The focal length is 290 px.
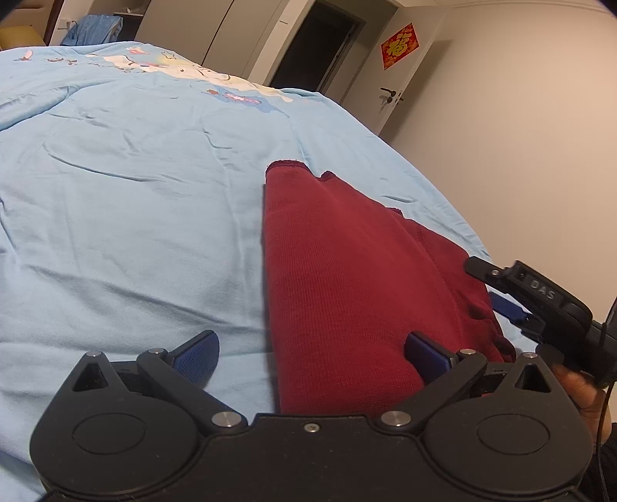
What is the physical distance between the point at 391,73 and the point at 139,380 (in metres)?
2.645

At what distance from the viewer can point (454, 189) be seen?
175.8 centimetres

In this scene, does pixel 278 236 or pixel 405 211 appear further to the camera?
pixel 405 211

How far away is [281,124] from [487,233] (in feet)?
4.612

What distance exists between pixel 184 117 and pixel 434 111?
228.1 cm

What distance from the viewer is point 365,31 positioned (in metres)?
2.973

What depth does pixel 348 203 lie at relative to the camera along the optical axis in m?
0.259

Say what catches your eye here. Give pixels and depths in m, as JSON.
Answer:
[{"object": "dark red knit garment", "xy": [339, 270], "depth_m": 0.162}, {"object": "light blue bedspread", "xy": [135, 185], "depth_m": 0.204}]

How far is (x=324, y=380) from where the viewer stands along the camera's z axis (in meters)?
0.116

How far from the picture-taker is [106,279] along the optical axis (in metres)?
0.131

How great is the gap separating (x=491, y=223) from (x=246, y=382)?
1.717 m

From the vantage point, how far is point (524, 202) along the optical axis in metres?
1.250

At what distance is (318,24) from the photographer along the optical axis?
3.092 metres

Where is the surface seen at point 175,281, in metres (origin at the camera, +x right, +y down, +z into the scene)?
(-0.081, 0.009, 0.157)

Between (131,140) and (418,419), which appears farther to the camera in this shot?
(131,140)

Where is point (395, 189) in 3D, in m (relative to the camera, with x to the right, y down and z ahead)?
(0.167, -0.159, 0.565)

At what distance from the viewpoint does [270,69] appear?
2293mm

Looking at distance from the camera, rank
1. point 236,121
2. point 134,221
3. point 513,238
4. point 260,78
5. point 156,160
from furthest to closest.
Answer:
point 260,78, point 513,238, point 236,121, point 156,160, point 134,221
